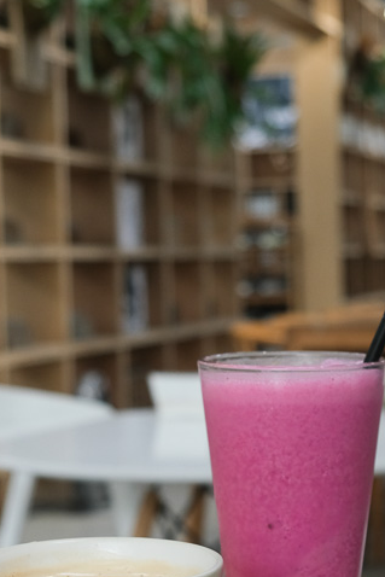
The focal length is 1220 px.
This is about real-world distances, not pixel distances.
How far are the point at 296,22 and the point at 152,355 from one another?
2926mm

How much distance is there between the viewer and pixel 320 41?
7.96 m

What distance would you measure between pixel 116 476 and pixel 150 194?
4.02 meters

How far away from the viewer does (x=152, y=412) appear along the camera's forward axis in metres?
2.10

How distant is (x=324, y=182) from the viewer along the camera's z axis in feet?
26.2

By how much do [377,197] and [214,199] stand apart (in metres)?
3.38

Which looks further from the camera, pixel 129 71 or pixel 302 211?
pixel 302 211

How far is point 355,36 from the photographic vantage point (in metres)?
8.68

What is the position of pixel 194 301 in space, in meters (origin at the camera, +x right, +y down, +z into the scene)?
(0.01, 0.06, 5.79)

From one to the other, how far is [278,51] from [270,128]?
339cm

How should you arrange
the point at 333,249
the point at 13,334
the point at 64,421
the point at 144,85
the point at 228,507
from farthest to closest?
the point at 333,249
the point at 144,85
the point at 13,334
the point at 64,421
the point at 228,507

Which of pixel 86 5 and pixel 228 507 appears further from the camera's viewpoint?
pixel 86 5

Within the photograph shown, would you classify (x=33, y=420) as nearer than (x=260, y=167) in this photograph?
Yes

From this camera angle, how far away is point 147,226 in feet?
17.7

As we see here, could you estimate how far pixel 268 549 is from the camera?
49 cm

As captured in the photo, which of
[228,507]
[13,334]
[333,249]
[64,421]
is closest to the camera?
[228,507]

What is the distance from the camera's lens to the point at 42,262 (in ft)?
15.2

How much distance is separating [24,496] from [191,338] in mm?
3734

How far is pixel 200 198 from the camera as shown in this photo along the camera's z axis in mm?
5827

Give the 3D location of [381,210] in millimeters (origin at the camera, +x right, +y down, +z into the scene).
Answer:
(1490, -609, 9679)

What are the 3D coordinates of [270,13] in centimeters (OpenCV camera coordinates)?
(45, -155, 711)

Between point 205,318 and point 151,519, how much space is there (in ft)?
11.7

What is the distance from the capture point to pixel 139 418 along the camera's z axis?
198 centimetres
